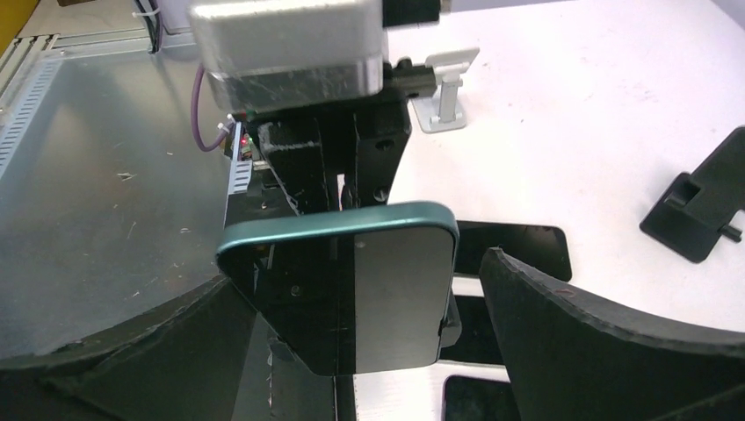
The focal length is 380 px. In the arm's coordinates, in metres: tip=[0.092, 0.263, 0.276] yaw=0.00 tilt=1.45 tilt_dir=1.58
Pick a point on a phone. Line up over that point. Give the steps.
Phone: at (343, 274)
Where the gripper would land: (369, 259)
Error right in the picture ≈ -0.008 m
Error up in the picture ≈ -0.014 m
Picture right, in the arm's axes = (cos(yaw), sin(yaw)) = (cos(0.00), sin(0.00)) = (1.000, 0.000)
Picture up, in the arm's axes = (-sin(yaw), cos(yaw)) = (0.000, 1.000)
Move = error right * picture right + error up * picture up = -0.008 * (1.000, 0.000) + (-0.014) * (0.000, 1.000) = (-0.008, -0.014) m
New position = tip + move = (0.092, 0.263) + (-0.008, -0.014) = (0.084, 0.249) m
Length of the move = sqrt((-0.008)^2 + (-0.014)^2) = 0.016 m
Lined up to begin with (within 0.02 m)? 0.016 < 0.02, so yes
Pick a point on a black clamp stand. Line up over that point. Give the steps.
Black clamp stand: at (718, 193)
Where the gripper would land: (369, 259)
Error right in the picture ≈ 0.341 m
Error up in the picture ≈ 0.158 m
Picture right, in the arm's axes = (cos(yaw), sin(yaw)) = (cos(0.00), sin(0.00)) = (1.000, 0.000)
Picture up, in the arm's axes = (-sin(yaw), cos(yaw)) = (0.000, 1.000)
Move = error right * picture right + error up * picture up = 0.341 * (1.000, 0.000) + 0.158 * (0.000, 1.000) = (0.341, 0.158) m
New position = tip + move = (0.092, 0.263) + (0.341, 0.158) = (0.433, 0.421) m
Length of the move = sqrt(0.341^2 + 0.158^2) = 0.376 m
Lined up to begin with (within 0.02 m)? 0.376 >= 0.02, so no
